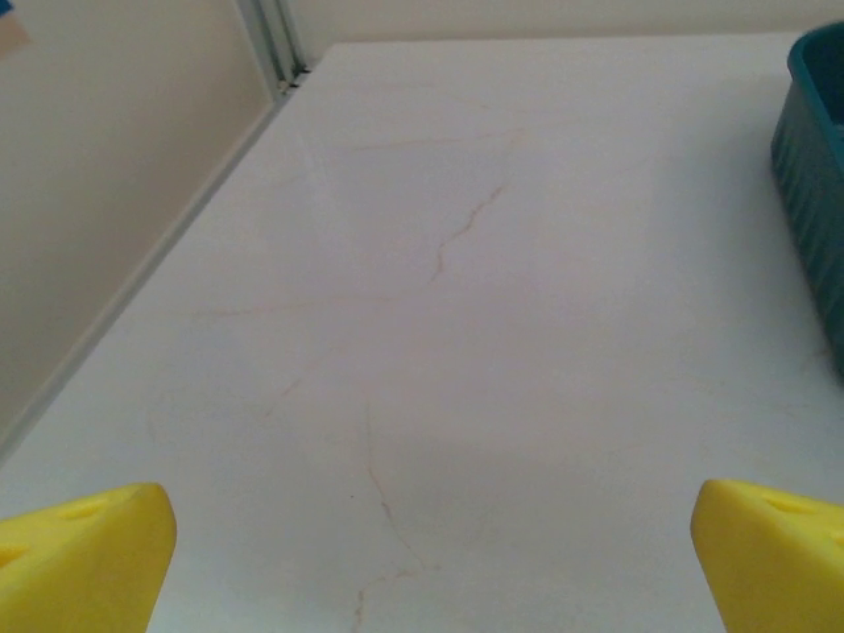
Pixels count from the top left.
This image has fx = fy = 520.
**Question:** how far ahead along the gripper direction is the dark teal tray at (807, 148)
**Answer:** Approximately 19.1 centimeters.

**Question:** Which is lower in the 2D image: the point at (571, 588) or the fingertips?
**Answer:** The point at (571, 588).

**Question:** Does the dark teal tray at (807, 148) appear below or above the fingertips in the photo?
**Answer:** Above.

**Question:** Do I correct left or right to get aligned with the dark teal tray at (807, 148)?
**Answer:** Right.

